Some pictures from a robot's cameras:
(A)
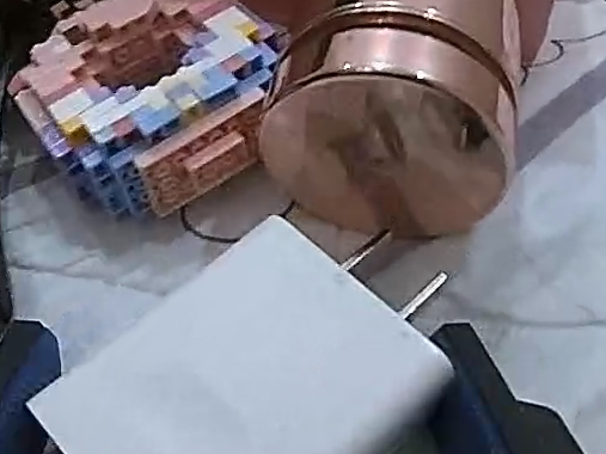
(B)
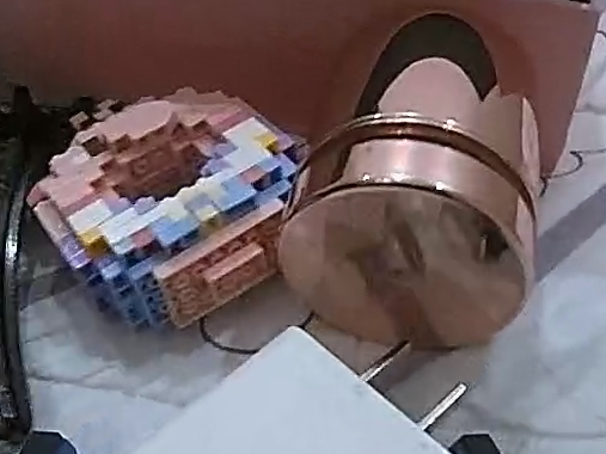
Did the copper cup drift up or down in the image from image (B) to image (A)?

up

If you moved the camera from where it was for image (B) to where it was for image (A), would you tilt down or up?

down

